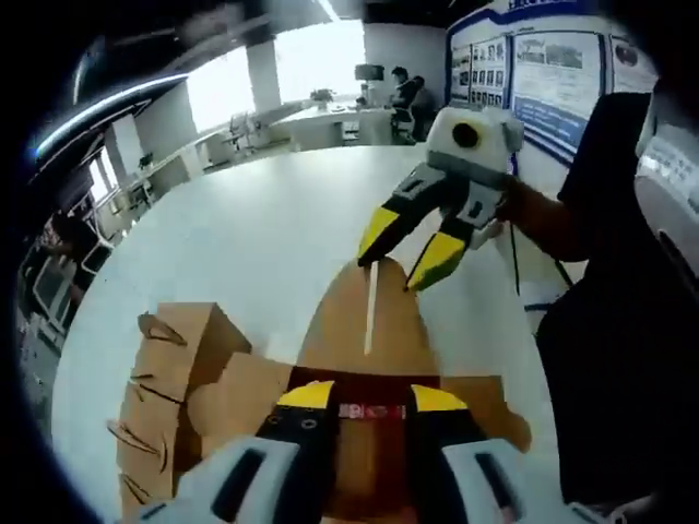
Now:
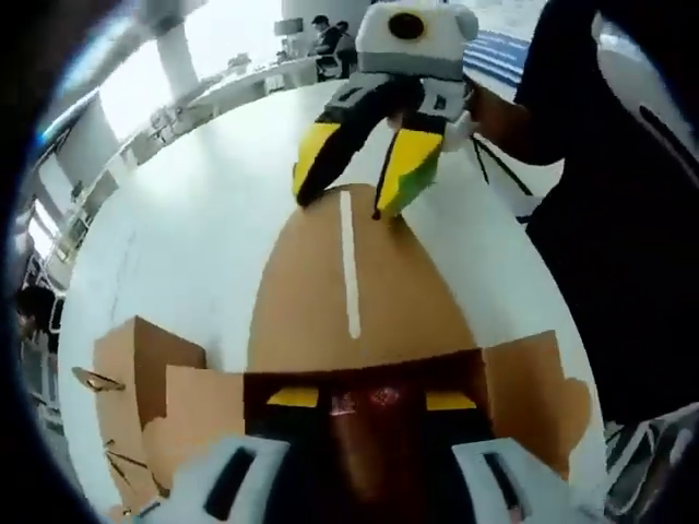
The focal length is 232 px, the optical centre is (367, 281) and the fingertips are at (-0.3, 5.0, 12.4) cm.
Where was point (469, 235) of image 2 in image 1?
[477, 315]
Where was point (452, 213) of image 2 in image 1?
[469, 295]
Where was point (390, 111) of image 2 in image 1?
[441, 205]
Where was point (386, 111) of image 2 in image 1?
[438, 204]
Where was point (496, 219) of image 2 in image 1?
[505, 307]
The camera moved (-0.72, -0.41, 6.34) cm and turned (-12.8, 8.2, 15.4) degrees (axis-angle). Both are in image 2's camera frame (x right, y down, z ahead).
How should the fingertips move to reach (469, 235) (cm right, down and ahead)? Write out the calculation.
In image 1: (477, 315)
Lens distortion: too large to triangulate
Depth by eye ≈ 21.2 cm
Right of the camera ≈ 10.2 cm
Down from the camera ≈ -4.7 cm
Offset = (right, down, depth) − fingertips = (10.2, -4.7, 21.2) − (-0.3, 5.0, 12.4) = (10.5, -9.7, 8.8) cm
If I closed now, would that point be between the fingertips? no
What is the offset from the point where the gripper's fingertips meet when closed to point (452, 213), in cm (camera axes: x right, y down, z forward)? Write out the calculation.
In image 1: (469, 295)
Lens distortion: small
Corrected for the turn = (469, 295) rotated by (12.8, -8.2, -15.4) degrees = (427, 221)
Disparity in x = 427 − 452 = -25 px
Pixels from centre = 427 − 367 = 60 px
Depth = (focal length × move right − pixels from centre × move ahead) ÷ disparity = (232 × (-0.72) − 60 × 6.34) ÷ (-25) = (-167.04 − 380.4) ÷ (-25) = -547.44 ÷ (-25) = 21.9 cm
Right of the camera ≈ 8.8 cm
Down from the camera ≈ -7.0 cm
Offset = (right, down, depth) − fingertips = (8.8, -7.0, 21.9) − (-0.3, 5.0, 12.4) = (9.1, -12.0, 9.5) cm
If I closed now, would that point be between the fingertips? no
